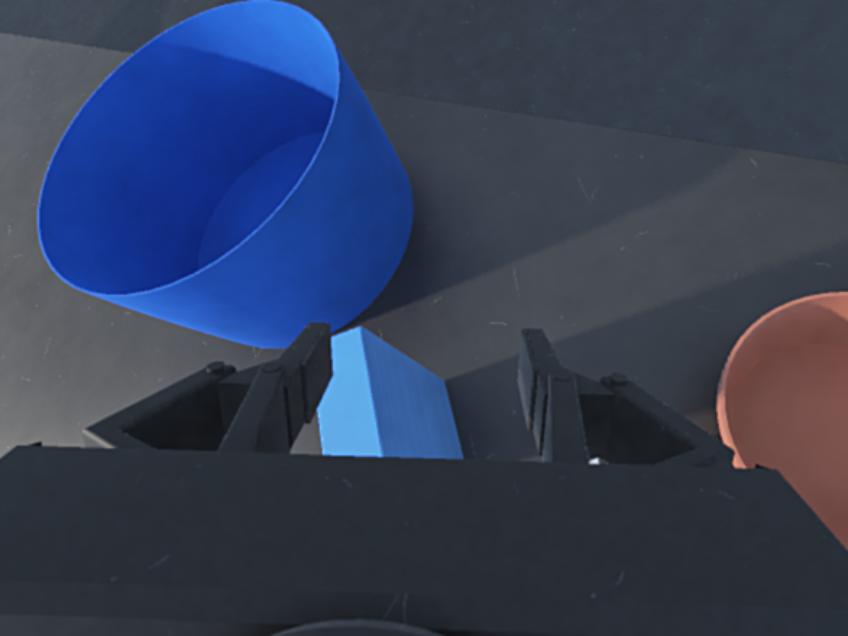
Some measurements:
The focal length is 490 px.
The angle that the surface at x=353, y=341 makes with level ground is 1°.
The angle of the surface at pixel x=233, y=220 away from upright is 90°.
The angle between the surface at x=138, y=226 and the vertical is 3°.
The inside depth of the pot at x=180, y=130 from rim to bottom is 6 inches.
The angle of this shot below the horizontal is 62°.
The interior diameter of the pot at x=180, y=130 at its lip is 10 inches.
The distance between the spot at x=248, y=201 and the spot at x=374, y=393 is 14 inches.
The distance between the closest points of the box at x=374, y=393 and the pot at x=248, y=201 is 3 inches.
